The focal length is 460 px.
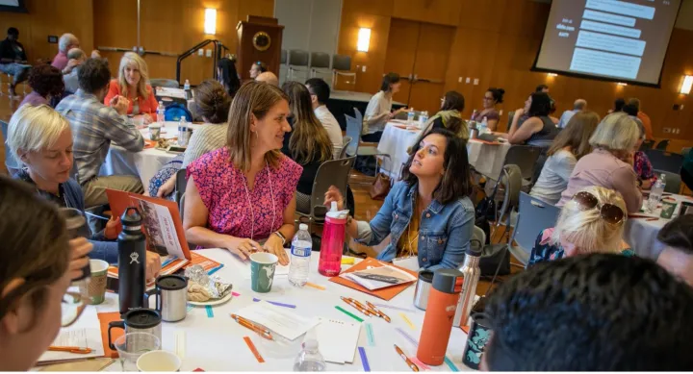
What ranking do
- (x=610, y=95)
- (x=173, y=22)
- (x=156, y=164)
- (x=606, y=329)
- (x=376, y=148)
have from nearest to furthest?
(x=606, y=329)
(x=156, y=164)
(x=376, y=148)
(x=173, y=22)
(x=610, y=95)

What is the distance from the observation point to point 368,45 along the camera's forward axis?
36.4 feet

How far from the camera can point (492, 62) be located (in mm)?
11906

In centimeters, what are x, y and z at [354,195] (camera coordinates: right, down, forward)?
(10, 11, 582)

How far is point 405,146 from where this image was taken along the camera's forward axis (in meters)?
5.96

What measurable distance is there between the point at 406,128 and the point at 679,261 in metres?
4.65

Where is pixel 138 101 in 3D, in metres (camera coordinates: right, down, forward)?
(-2.26, -0.93, 4.98)

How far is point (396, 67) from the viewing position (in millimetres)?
11750

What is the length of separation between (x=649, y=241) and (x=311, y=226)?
2.66 m

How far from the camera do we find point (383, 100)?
7.05 meters

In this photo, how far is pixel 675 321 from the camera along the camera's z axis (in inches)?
20.9

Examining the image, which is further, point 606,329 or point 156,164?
point 156,164

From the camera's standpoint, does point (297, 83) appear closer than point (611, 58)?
Yes

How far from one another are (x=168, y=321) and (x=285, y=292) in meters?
0.41

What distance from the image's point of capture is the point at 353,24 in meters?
10.9

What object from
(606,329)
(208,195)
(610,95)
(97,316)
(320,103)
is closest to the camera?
(606,329)

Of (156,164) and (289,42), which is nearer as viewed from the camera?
(156,164)

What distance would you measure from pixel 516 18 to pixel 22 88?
11.6 metres

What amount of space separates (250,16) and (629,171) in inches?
267

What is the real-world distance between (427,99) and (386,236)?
1005 centimetres

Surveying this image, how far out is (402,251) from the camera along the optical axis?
244cm

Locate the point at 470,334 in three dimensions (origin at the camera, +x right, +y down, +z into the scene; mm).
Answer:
(350, 417, 1302)

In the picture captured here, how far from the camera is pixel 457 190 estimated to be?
221 centimetres
